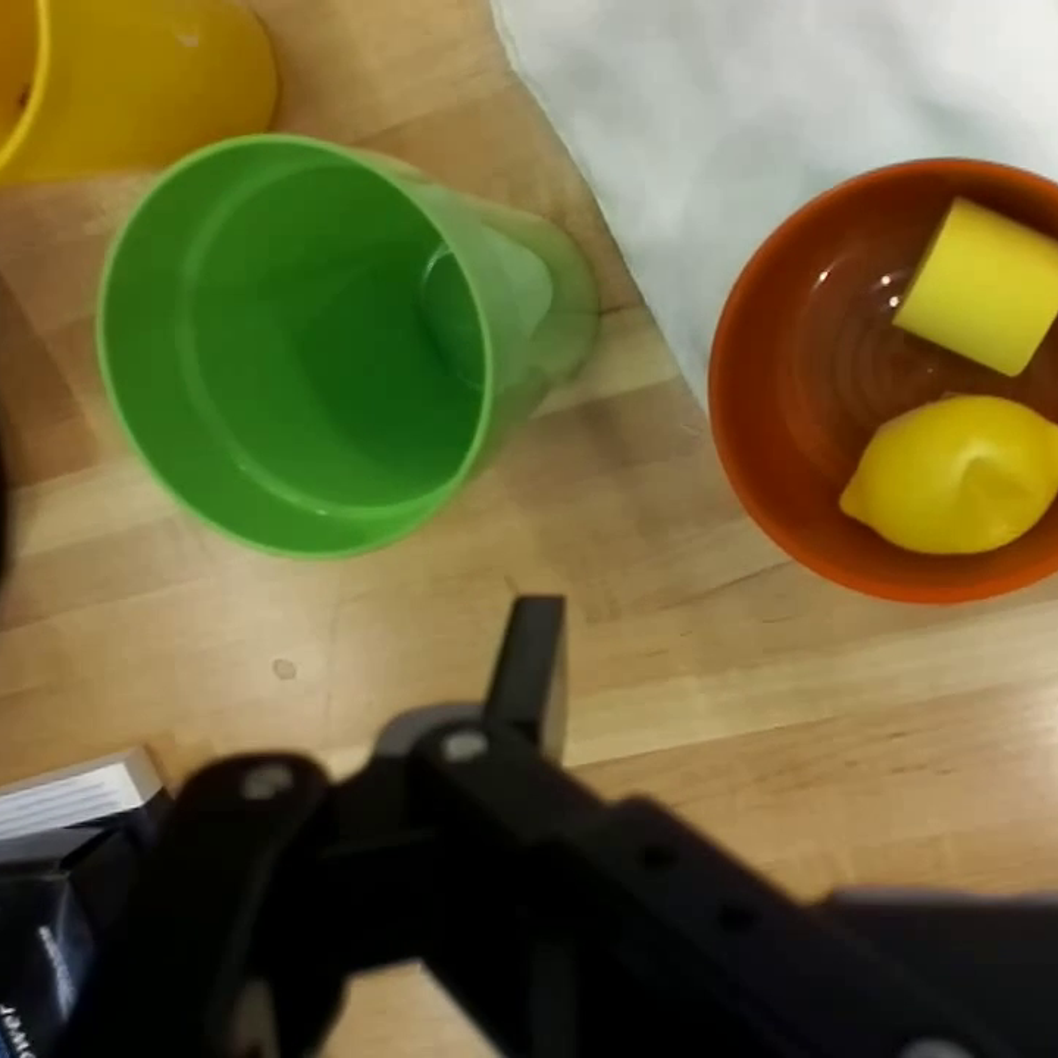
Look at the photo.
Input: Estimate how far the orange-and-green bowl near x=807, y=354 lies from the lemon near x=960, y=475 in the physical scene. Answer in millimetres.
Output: 66mm.
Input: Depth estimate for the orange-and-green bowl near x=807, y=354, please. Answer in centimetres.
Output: 32.6cm.
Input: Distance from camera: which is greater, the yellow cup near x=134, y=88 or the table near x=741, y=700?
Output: The table.
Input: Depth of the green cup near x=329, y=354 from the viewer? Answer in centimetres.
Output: 30.5cm.
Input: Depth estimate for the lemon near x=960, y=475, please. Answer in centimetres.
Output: 28.5cm.
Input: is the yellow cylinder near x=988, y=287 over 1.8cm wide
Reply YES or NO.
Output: YES.
